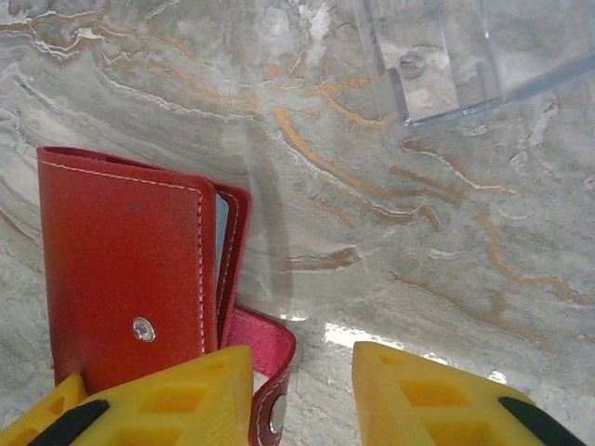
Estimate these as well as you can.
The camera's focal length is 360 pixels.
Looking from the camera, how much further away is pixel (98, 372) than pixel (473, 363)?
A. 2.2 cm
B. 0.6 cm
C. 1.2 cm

A

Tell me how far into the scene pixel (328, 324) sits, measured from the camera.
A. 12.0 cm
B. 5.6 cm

A

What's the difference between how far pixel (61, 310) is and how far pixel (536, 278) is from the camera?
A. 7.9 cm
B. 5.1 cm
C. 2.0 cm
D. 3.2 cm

D

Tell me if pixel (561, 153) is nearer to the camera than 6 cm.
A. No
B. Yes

A

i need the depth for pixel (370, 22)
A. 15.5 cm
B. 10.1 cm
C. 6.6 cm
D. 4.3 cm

B

